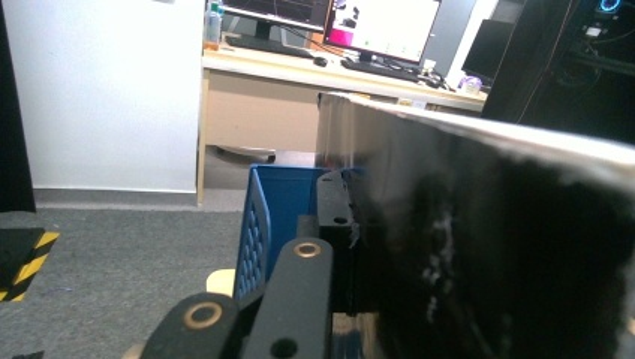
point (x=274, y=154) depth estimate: 2.196m.
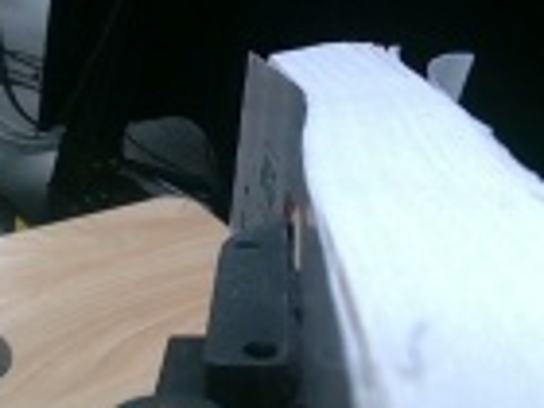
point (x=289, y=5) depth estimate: 1.539m.
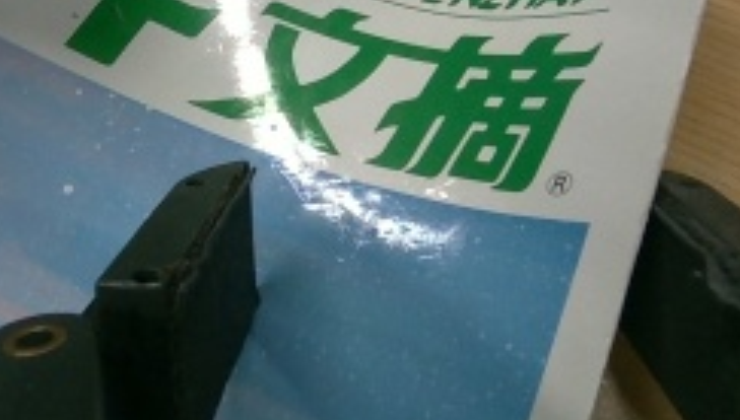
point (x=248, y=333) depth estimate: 0.097m.
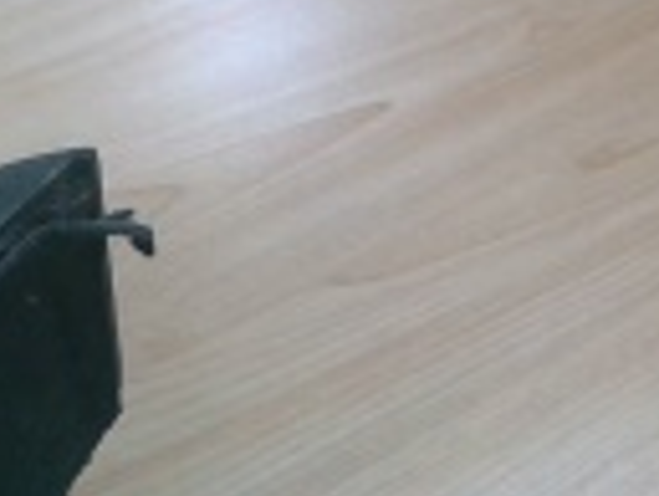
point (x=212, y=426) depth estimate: 0.264m.
